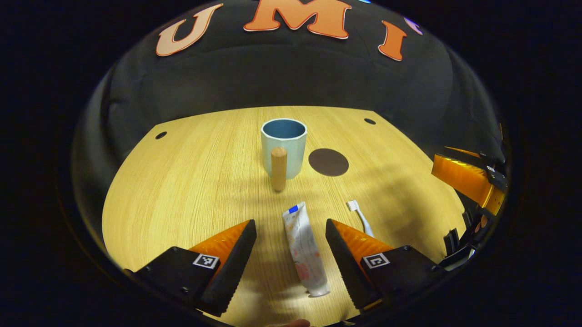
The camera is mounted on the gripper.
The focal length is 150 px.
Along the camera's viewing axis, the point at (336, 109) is 608 mm out.
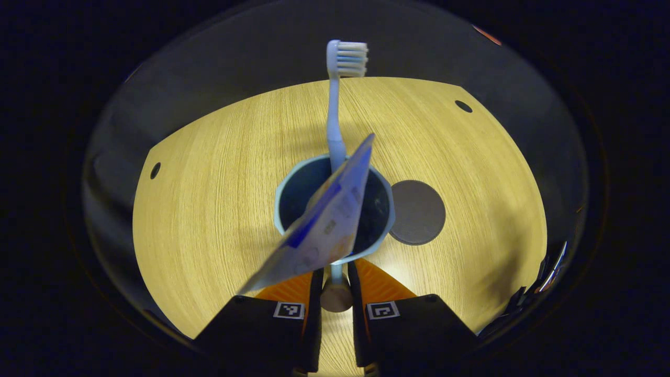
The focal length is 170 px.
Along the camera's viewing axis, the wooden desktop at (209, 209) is 205 mm out.
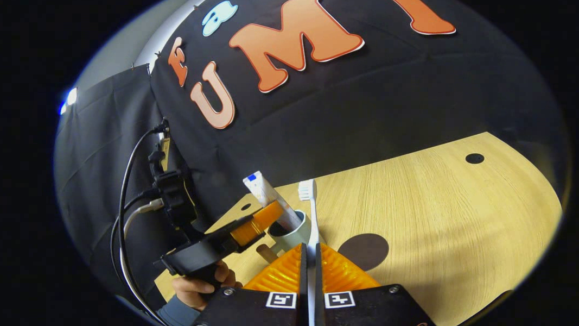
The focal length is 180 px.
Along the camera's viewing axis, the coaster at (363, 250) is 241 mm out.
